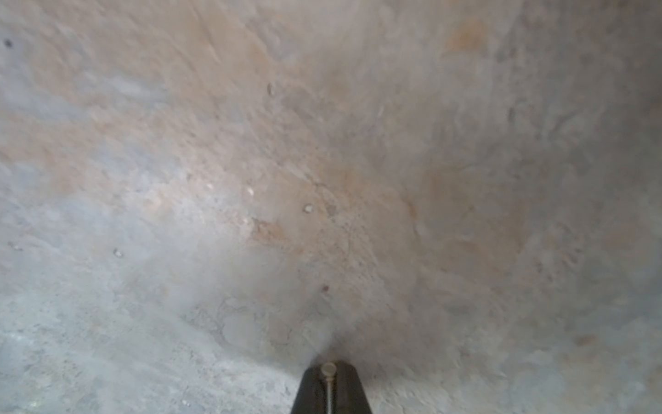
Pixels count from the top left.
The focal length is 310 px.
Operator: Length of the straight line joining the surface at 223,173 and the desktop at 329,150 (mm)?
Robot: 26 mm
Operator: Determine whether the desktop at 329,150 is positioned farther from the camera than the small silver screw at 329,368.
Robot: no
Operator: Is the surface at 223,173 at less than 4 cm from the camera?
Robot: no
